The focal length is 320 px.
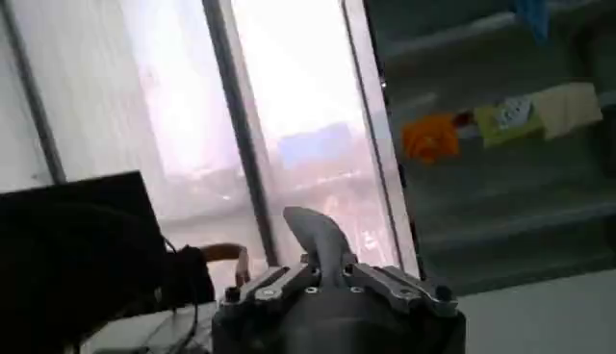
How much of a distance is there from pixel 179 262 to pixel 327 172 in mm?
897

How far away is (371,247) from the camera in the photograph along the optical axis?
1755mm

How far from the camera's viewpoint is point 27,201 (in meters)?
0.602

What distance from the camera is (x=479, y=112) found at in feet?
3.562

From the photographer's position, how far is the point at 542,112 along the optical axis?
1054mm

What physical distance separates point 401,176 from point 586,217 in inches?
25.40

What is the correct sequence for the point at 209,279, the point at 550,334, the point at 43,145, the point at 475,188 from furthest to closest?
the point at 43,145 → the point at 209,279 → the point at 475,188 → the point at 550,334

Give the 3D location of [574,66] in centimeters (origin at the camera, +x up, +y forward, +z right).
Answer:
(49.8, 137.8, 115.8)

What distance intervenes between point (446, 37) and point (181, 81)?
4.570 feet

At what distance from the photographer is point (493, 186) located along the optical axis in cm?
145.4

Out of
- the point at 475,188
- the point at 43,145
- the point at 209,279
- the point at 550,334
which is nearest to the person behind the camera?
the point at 550,334

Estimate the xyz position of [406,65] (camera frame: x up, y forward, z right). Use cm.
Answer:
(48.0, 132.1, 40.7)

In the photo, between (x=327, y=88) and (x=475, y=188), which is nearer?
(x=475, y=188)

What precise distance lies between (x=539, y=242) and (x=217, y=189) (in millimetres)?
1655

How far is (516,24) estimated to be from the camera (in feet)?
3.549

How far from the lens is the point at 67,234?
0.649m

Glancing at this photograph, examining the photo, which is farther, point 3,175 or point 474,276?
point 3,175

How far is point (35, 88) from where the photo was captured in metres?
1.859

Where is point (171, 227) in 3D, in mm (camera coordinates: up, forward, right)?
(-282, 1917, -831)

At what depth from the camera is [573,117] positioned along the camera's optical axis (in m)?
1.047

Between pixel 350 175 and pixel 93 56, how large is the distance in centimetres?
163.8

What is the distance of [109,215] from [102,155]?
4.665 feet

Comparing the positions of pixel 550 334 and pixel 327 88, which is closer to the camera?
pixel 550 334
